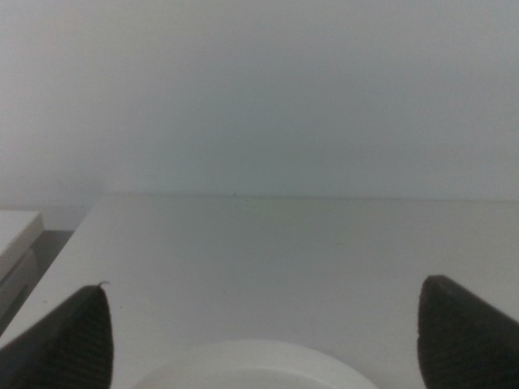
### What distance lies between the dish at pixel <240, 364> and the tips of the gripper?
10.7 inches

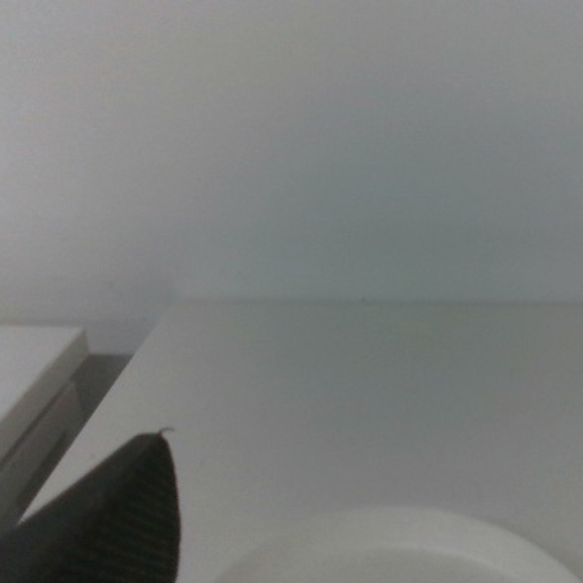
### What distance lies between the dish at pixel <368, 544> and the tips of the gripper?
10.8 inches

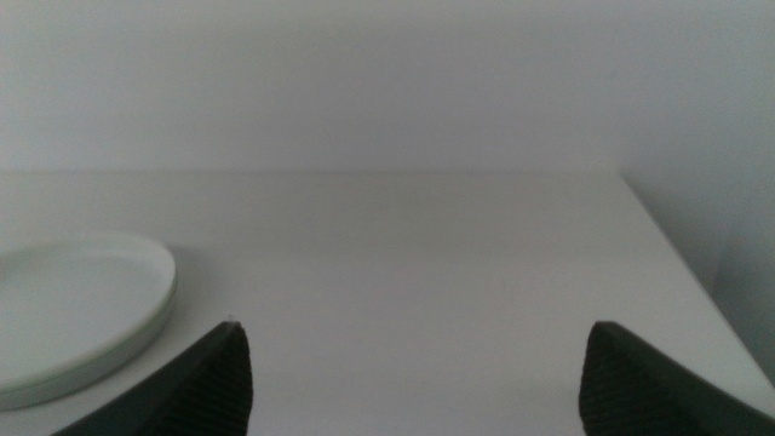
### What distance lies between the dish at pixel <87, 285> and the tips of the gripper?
15.6 inches

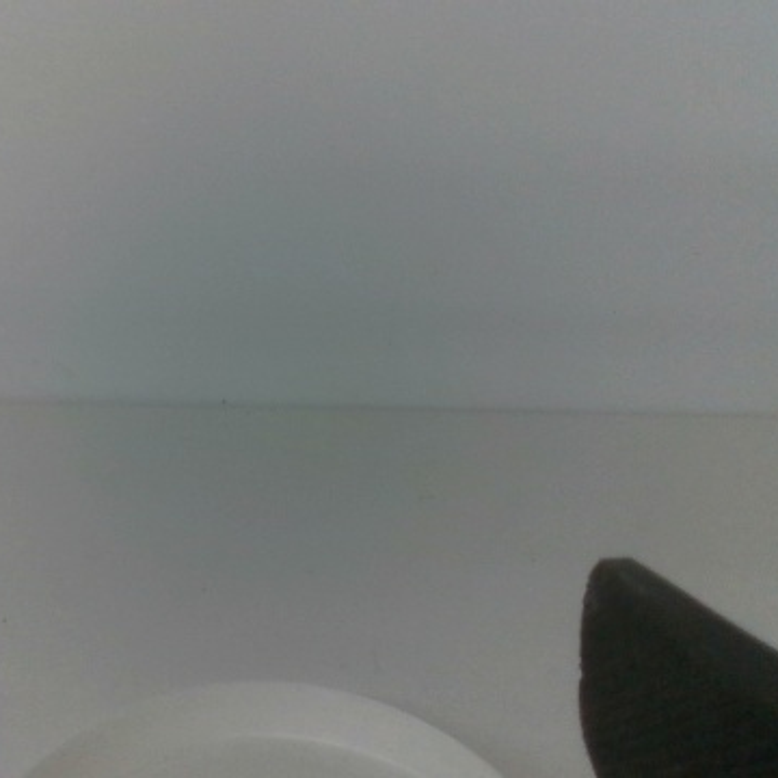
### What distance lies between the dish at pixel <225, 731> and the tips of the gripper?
10.7 inches

